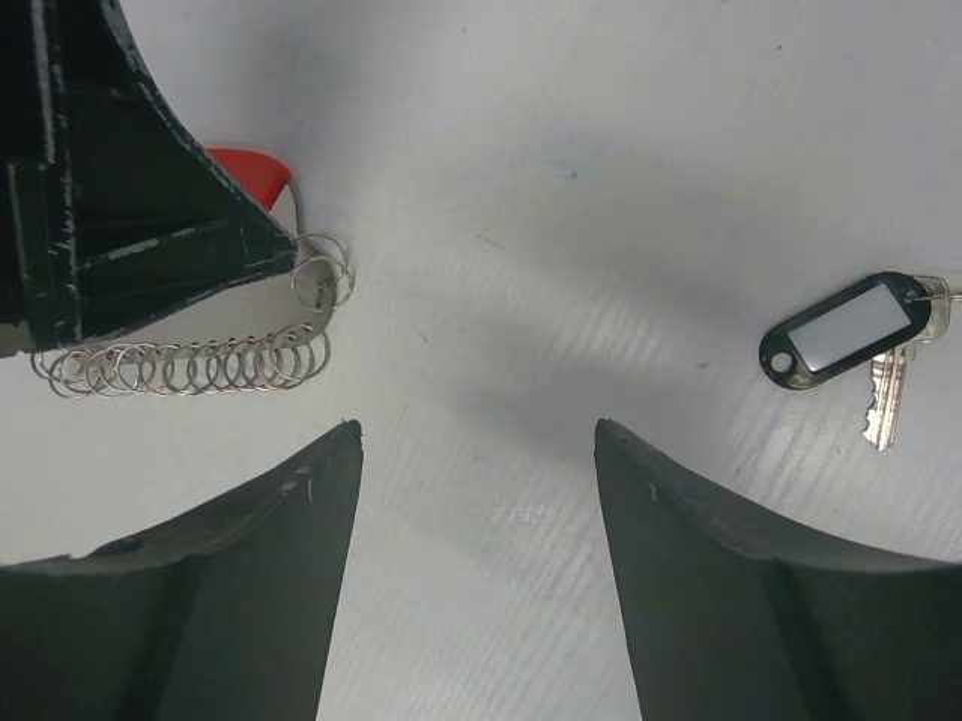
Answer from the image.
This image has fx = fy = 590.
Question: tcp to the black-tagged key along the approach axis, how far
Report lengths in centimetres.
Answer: ~4.2 centimetres

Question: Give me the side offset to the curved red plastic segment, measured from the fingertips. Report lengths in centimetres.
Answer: 8.8 centimetres to the left

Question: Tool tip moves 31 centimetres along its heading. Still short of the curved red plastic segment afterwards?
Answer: no

